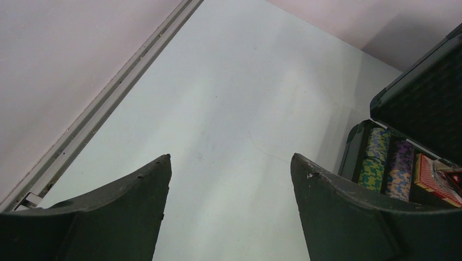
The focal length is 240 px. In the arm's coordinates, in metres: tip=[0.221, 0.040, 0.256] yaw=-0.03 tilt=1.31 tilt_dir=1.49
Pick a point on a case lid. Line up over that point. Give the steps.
Case lid: at (416, 106)
Going straight down, the gripper lands at: (199, 207)
Offset right in the picture ≈ 0.363 m
Offset up in the picture ≈ 0.167 m
Picture right, in the arm's axes = (cos(yaw), sin(yaw)) = (cos(-0.03), sin(-0.03)) = (1.000, -0.030)
Picture up, in the arm's axes = (-sin(yaw), cos(yaw)) = (0.030, 1.000)
Move = offset right * picture right + offset up * picture up = 0.363 * (1.000, -0.030) + 0.167 * (0.030, 1.000) = (0.368, 0.156) m
Goal = tip + move = (0.221, 0.040) + (0.368, 0.156) = (0.589, 0.196) m
Distance to move = sqrt(0.368^2 + 0.156^2) = 0.400 m
Lined up before moving (within 0.02 m)? 0.400 >= 0.02, so no
